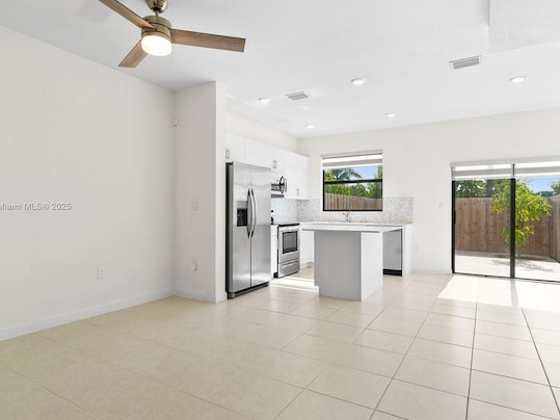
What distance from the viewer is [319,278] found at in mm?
4882

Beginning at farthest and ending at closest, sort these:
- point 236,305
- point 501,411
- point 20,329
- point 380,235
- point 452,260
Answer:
point 452,260, point 380,235, point 236,305, point 20,329, point 501,411

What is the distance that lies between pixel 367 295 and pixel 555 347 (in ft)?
6.57

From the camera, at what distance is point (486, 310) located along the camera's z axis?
167 inches

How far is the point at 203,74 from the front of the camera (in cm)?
429

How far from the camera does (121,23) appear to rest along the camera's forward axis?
315 centimetres

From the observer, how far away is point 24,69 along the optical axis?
333 cm

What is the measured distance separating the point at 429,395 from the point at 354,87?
3.59m

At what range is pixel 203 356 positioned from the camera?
2.94 metres

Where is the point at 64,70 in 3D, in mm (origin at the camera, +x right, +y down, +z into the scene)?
(-2120, -1377, 3642)

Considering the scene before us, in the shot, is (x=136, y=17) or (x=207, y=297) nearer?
(x=136, y=17)

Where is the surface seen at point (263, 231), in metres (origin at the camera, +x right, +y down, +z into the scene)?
(-0.24, 0.30, 5.33)

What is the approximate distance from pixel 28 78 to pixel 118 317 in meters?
2.46

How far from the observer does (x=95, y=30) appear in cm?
326

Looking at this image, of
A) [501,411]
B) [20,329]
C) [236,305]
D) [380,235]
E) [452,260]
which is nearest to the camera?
[501,411]

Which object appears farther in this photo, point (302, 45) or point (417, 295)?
point (417, 295)

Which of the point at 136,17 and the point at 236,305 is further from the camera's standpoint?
the point at 236,305

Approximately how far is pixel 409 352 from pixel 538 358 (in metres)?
0.97

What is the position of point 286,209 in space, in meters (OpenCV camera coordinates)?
(0.12, -0.01, 7.49)

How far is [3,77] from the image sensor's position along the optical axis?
3193 millimetres

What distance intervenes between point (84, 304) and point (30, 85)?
2175 millimetres

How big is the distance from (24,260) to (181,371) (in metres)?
1.87

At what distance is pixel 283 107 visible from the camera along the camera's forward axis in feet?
18.4
